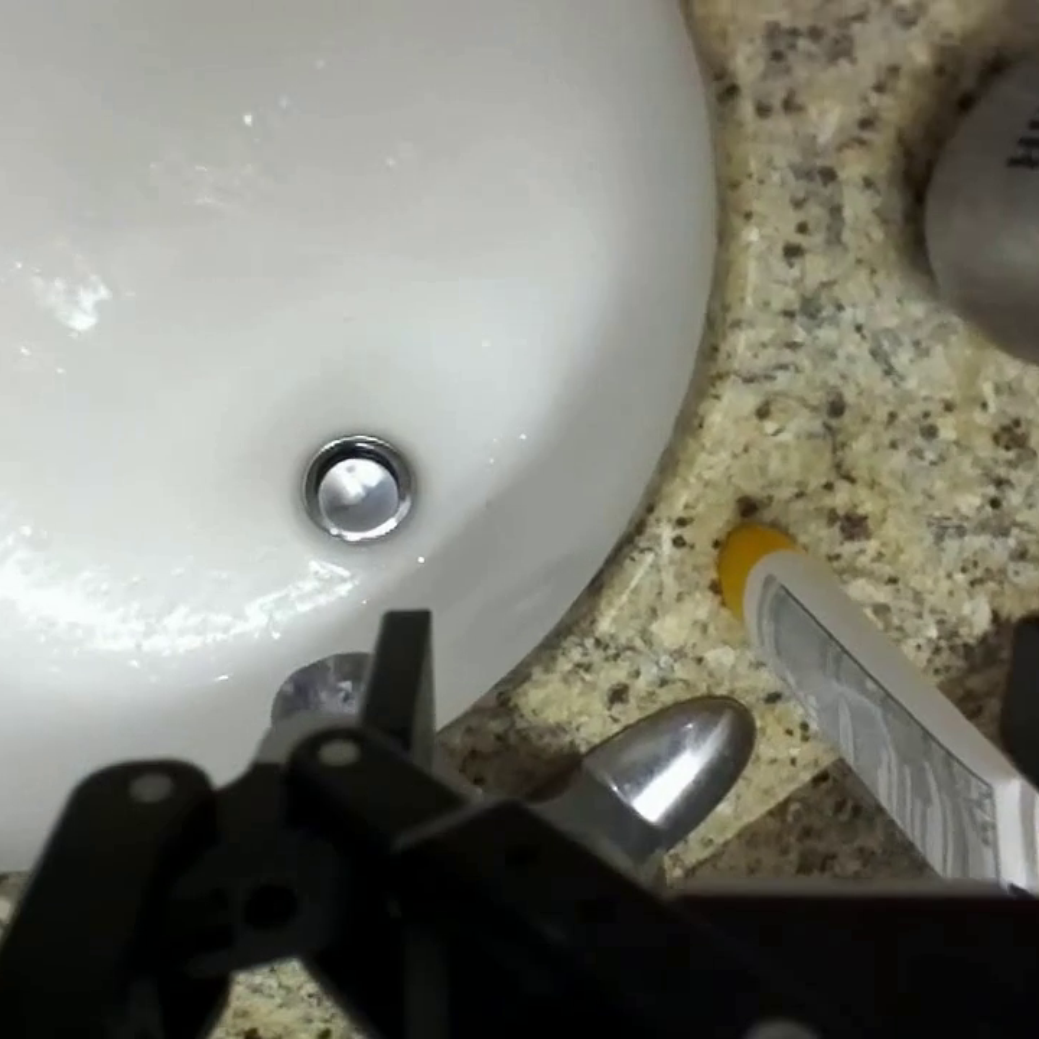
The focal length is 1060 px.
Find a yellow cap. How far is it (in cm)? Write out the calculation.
Location: (755, 538)
Endpoints: (722, 595), (772, 528)
Apparent span = sqrt((772 - 722)^2 + (595 - 528)^2) = 84 px
Physical span ≈ 2.8 cm
Depth = focal length * physical span / apparent span = 1060 * 2.8 / 84 = 35.3 cm
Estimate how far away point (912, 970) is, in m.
0.088
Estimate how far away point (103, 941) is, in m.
0.087
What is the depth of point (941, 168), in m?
0.307
